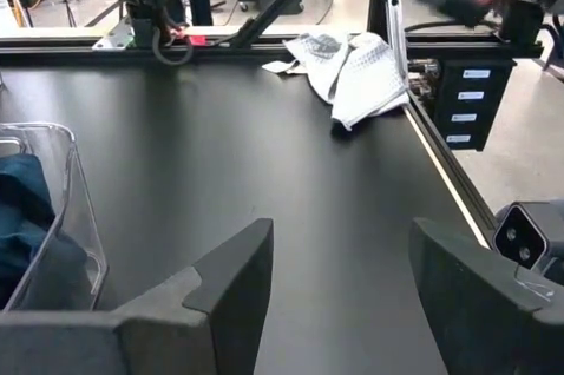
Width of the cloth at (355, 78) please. About 12.1 centimetres, judging by the image.
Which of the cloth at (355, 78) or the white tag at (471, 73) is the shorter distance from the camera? It looks like the cloth is nearer.
